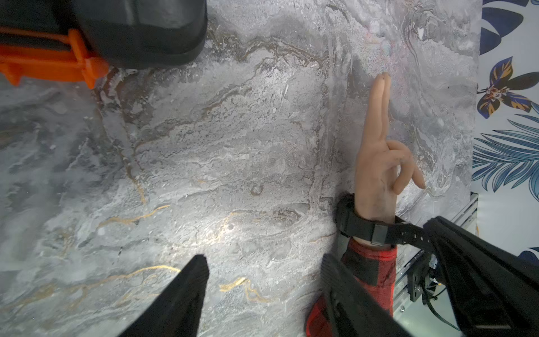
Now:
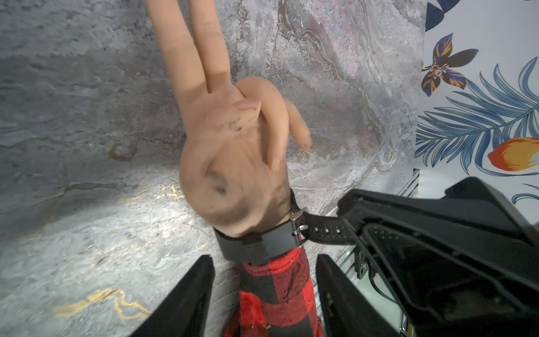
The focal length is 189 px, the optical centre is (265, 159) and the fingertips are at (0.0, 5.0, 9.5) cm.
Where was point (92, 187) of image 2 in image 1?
[241, 212]
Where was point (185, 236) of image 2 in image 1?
[283, 247]
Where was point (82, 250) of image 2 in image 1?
[234, 251]
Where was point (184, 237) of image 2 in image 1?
[282, 247]
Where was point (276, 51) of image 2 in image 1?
[345, 109]
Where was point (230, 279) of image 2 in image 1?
[308, 283]
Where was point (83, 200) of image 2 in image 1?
[237, 220]
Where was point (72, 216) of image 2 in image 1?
[232, 229]
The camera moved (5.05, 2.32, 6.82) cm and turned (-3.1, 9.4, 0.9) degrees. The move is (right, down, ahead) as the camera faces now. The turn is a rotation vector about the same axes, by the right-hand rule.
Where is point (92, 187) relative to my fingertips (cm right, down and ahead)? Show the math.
Match in image 1: (241, 212)
Lens distortion: small
With the camera's turn undone = (241, 212) rotated by (3.1, -9.4, -0.9) degrees = (210, 203)
Shift in x = 210 − 92 = 118 px
Pixels from centre = 210 − 265 = -55 px
Depth = (focal length × move right − pixels from centre × move ahead) ÷ shift = (189 × 5.05 − (-55) × 6.82) ÷ 118 = (954.45 − (-375.1)) ÷ 118 = 1329.55 ÷ 118 = 11.3 cm
Right of the camera = (x − centre x) × depth ÷ focal length = (92 − 265) × 11.3 ÷ 189 = -10.3 cm
Down from the camera = (y − centre y) × depth ÷ focal length = (187 − 159) × 11.3 ÷ 189 = 1.7 cm
From the fingertips = (right, down, depth) − fingertips = (-10.3, 1.7, 11.3) − (0.0, 5.0, 9.5) = (-10.3, -3.3, 1.8) cm
Between the fingers? no
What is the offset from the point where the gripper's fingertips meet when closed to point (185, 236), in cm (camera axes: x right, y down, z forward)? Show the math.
Match in image 1: (283, 247)
Lens distortion: small
With the camera's turn undone = (283, 247) rotated by (3.1, -9.4, -0.9) degrees = (253, 235)
Shift in x = 253 − 185 = 68 px
Pixels from centre = 253 − 265 = -12 px
Depth = (focal length × move right − pixels from centre × move ahead) ÷ shift = (189 × 5.05 − (-12) × 6.82) ÷ 68 = (954.45 − (-81.84)) ÷ 68 = 1036.29 ÷ 68 = 15.2 cm
Right of the camera ≈ -6.4 cm
Down from the camera ≈ 5.9 cm
From the fingertips = (right, down, depth) − fingertips = (-6.4, 5.9, 15.2) − (0.0, 5.0, 9.5) = (-6.4, 0.9, 5.7) cm
Between the fingers? no
